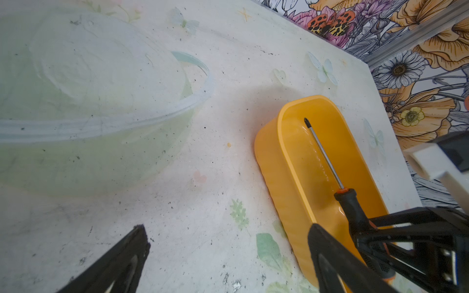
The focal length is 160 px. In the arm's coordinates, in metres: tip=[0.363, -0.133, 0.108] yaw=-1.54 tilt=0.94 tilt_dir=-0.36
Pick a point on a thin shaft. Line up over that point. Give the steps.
Thin shaft: at (324, 154)
Spot straight below the gripper: (185, 225)
Error right in the picture: about 0.209 m
Error up in the picture: about 0.092 m
Picture right, in the arm's axes = (cos(yaw), sin(yaw)) = (cos(-1.54), sin(-1.54)) = (0.031, -1.000)
Picture up, in the arm's axes = (-sin(yaw), cos(yaw)) = (1.000, 0.031)
Move = error right * picture right + error up * picture up = 0.209 * (0.031, -1.000) + 0.092 * (1.000, 0.031) = (0.098, -0.206) m
New position = tip + move = (0.363, -0.133) + (0.098, -0.206) = (0.461, -0.339) m
Distance to move = sqrt(0.098^2 + (-0.206)^2) = 0.228 m
Already lined up (within 0.02 m)? 0.228 >= 0.02, so no
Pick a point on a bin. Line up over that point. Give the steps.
Bin: at (299, 162)
Spot straight below the gripper: (185, 225)
Error right in the picture: about 0.190 m
Error up in the picture: about 0.084 m
Picture right, in the arm's axes = (cos(yaw), sin(yaw)) = (cos(-1.54), sin(-1.54)) = (0.031, -1.000)
Picture up, in the arm's axes = (-sin(yaw), cos(yaw)) = (1.000, 0.031)
Move = error right * picture right + error up * picture up = 0.190 * (0.031, -1.000) + 0.084 * (1.000, 0.031) = (0.090, -0.187) m
New position = tip + move = (0.363, -0.133) + (0.090, -0.187) = (0.453, -0.320) m
Distance to move = sqrt(0.090^2 + (-0.187)^2) = 0.208 m
Already lined up (within 0.02 m)? 0.208 >= 0.02, so no
